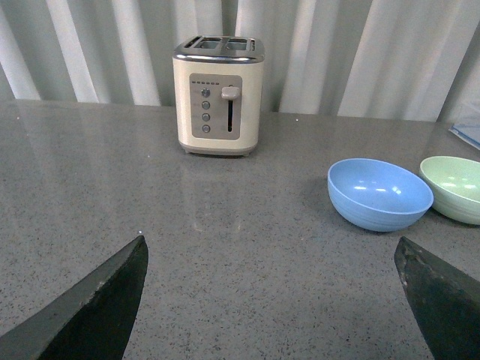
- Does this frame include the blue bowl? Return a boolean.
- True
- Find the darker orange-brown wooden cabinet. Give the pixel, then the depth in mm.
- I can't spot any darker orange-brown wooden cabinet.
